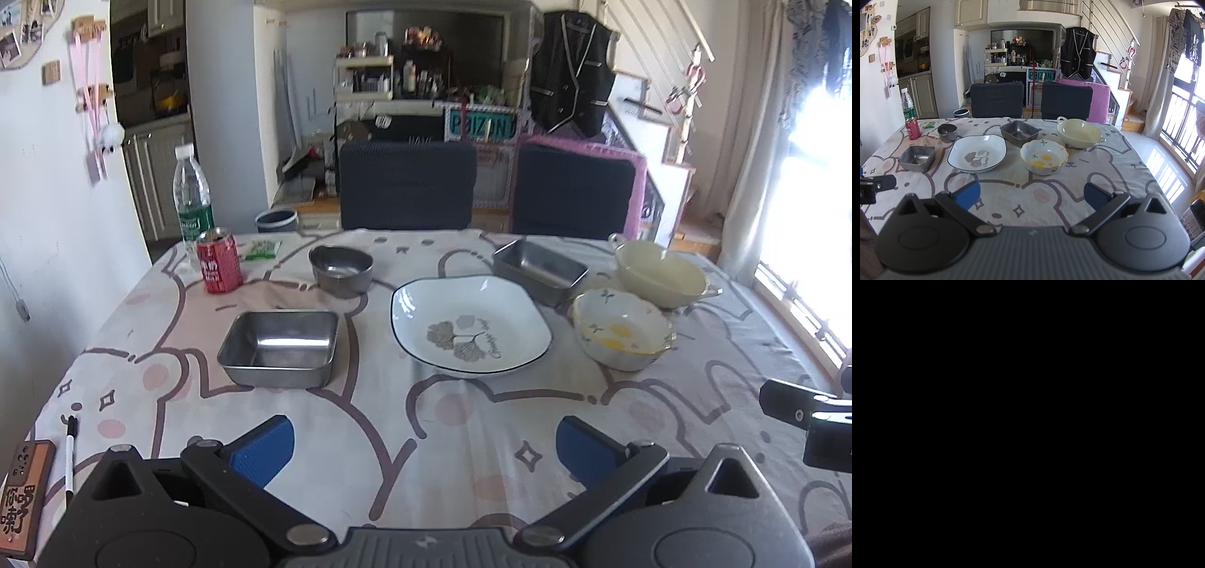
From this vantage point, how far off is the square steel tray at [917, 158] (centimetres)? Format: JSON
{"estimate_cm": 47.5}
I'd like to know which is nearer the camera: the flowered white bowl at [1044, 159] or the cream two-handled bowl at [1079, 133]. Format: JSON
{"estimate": "flowered white bowl"}
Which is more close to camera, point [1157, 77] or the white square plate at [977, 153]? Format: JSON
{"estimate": "white square plate at [977, 153]"}
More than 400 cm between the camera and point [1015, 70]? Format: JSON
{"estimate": false}
